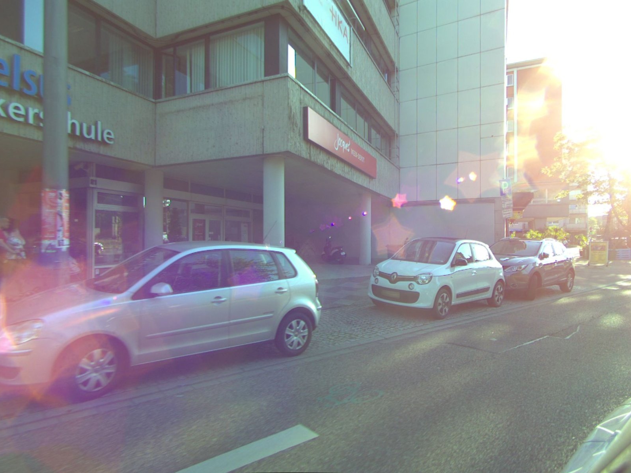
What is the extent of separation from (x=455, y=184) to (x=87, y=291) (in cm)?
2154

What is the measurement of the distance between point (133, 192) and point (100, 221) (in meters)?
16.4

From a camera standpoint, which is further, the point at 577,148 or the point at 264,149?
the point at 577,148

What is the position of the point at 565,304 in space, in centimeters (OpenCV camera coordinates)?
(585, 153, 954)

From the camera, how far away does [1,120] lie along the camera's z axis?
8.06 meters

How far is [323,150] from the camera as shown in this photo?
12.5 metres

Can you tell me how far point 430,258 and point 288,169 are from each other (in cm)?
667

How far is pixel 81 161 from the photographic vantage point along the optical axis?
11195 mm

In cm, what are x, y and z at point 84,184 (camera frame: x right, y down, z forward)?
(-694, -149, 1135)

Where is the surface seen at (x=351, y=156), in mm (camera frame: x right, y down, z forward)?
(1327, -2861, 14635)

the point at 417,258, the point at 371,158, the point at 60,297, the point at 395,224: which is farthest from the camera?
the point at 395,224

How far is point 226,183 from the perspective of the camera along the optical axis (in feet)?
54.7

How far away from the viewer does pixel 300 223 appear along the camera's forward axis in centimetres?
2730

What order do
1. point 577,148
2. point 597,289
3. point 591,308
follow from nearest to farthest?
1. point 591,308
2. point 597,289
3. point 577,148

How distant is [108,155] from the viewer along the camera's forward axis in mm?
10978

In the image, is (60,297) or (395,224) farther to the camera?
(395,224)

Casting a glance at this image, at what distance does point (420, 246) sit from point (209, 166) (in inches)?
288

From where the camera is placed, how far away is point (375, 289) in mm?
8409

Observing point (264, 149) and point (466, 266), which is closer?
point (466, 266)

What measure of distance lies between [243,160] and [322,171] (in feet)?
10.8

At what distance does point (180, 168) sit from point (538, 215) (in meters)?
47.7

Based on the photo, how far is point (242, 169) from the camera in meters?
13.2

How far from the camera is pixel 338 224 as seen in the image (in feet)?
84.8
